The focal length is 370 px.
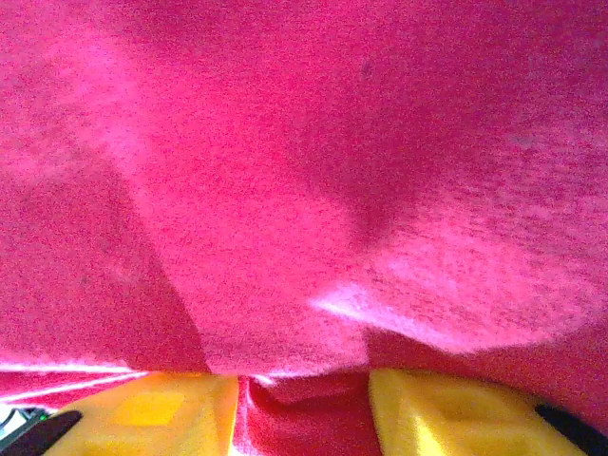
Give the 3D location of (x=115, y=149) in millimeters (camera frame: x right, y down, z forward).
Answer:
(-32, -14, 65)

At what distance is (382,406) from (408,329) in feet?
0.092

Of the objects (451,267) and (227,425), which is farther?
(227,425)

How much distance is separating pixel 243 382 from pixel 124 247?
0.043m

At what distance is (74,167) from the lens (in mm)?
67

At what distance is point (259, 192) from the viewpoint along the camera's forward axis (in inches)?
2.52

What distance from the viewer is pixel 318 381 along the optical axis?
79mm

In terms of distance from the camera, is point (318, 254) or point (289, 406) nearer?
point (318, 254)

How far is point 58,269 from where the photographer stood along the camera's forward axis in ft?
0.239

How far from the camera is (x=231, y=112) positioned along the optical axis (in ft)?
0.200

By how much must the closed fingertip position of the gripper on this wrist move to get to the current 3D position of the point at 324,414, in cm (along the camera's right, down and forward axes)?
(0.4, 0.7, -0.9)

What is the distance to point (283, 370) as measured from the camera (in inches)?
2.85

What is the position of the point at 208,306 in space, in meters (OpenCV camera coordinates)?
(-0.017, 0.014, 0.069)

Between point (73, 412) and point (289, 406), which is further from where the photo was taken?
point (289, 406)

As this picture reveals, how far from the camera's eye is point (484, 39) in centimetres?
5.0

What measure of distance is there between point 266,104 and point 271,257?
1.01 inches

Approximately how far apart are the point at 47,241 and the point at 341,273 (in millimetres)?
57

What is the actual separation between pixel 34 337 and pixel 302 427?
2.38 inches

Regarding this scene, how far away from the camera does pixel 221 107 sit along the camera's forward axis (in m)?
0.061

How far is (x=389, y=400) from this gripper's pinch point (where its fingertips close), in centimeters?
2.4

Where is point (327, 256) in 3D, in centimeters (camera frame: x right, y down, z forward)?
(0.5, 0.5, 6.4)

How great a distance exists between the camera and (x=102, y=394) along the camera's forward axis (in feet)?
0.226

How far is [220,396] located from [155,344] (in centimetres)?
1.7

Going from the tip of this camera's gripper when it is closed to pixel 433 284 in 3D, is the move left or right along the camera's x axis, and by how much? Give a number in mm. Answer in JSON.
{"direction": "right", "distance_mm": 21}
